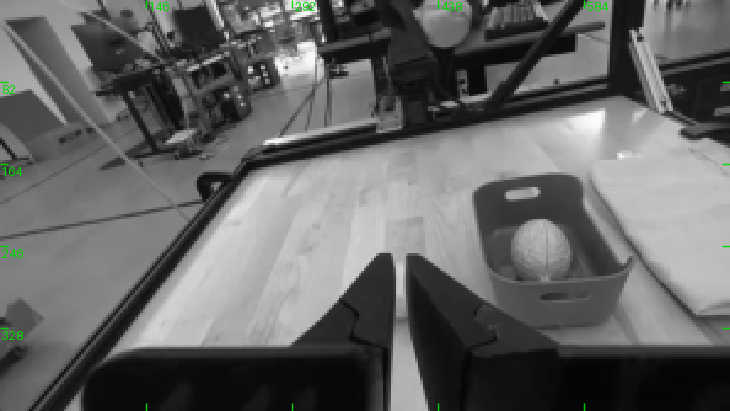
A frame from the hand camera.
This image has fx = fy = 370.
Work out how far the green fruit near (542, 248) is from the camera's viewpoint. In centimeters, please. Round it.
31
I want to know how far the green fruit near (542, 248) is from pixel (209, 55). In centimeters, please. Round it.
463
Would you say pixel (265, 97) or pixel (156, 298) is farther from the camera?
pixel (265, 97)
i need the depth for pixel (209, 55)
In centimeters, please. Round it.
412
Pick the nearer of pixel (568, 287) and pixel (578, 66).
pixel (568, 287)
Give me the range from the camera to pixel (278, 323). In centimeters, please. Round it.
37
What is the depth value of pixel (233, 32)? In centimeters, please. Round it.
444
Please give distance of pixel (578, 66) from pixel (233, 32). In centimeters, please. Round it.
453
